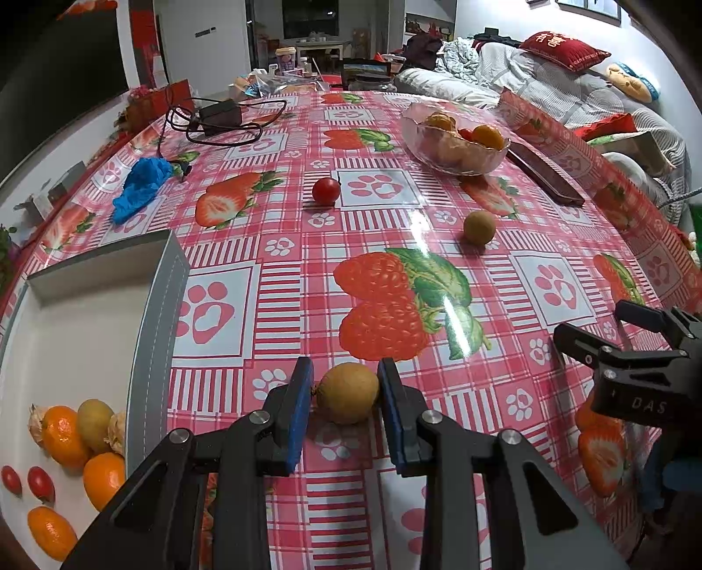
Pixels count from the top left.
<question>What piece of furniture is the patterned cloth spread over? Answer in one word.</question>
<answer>Table</answer>
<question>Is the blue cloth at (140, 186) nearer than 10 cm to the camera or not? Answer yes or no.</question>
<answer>no</answer>
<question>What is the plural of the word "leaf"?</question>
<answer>The plural of "leaf" is "leaves".</answer>
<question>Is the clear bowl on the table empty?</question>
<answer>No, it isn't.</answer>
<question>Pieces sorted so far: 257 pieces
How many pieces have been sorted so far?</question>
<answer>257 pieces</answer>
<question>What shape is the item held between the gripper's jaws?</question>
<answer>Round, like a ball.</answer>
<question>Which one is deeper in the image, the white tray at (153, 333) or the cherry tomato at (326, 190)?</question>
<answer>the cherry tomato</answer>
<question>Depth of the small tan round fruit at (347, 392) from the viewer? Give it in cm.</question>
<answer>approx. 10.0 cm</answer>
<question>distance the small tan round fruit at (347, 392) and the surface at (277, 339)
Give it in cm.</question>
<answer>approx. 5.4 cm</answer>
